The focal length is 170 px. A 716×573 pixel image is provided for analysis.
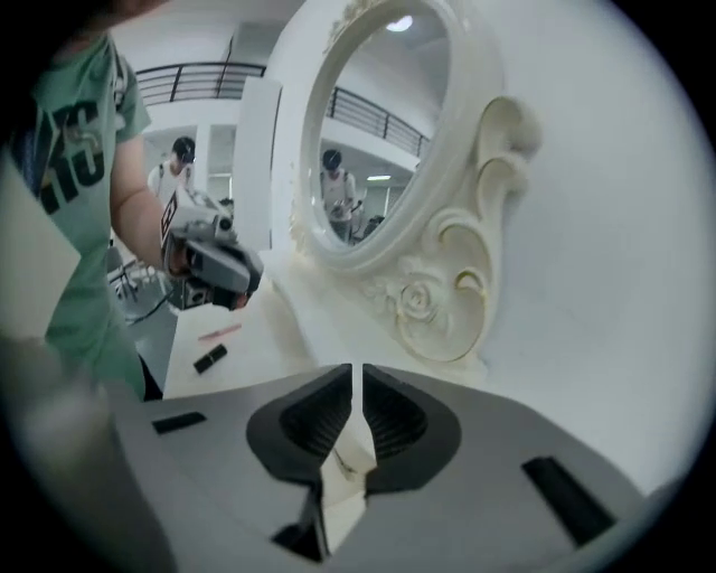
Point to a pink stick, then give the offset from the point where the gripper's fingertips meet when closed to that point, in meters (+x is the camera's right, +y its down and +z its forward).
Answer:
[222, 331], offset (-0.317, 0.060, 0.227)

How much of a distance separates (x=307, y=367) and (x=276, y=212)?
43.23 inches

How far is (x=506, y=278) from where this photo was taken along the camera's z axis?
130 mm

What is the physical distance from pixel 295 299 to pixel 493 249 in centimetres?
35.7

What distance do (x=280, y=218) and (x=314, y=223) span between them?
0.798 metres

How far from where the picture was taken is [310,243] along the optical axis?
0.453 meters

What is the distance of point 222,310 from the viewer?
0.404 meters

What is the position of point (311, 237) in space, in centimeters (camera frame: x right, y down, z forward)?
(-12.6, -12.8, 44.5)

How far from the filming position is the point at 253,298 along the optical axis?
1.583 ft

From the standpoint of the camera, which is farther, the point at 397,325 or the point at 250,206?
the point at 250,206

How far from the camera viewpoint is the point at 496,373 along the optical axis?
0.146 meters

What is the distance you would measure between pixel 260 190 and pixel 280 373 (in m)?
1.165

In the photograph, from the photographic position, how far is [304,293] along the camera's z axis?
385 millimetres

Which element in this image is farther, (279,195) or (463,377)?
(279,195)

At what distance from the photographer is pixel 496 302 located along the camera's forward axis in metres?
0.140

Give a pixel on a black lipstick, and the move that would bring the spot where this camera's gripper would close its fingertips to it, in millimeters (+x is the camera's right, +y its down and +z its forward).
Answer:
(208, 359), offset (-280, 92, 140)

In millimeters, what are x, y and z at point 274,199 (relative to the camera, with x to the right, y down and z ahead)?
(-559, -572, 1004)

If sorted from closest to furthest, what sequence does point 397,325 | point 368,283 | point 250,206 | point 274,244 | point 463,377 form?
point 463,377
point 397,325
point 368,283
point 250,206
point 274,244

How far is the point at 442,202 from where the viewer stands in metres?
0.161
